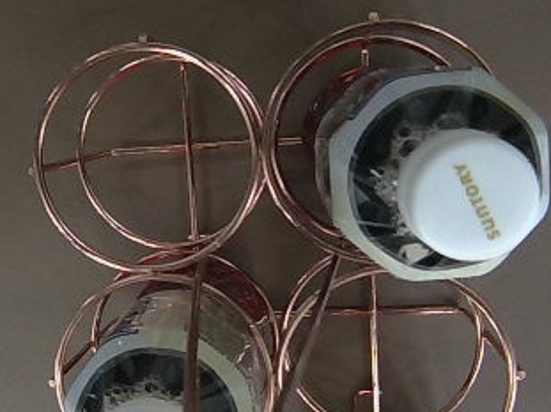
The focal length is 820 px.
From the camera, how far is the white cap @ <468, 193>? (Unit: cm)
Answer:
21.3 centimeters
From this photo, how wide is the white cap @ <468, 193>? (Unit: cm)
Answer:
3.6 centimeters
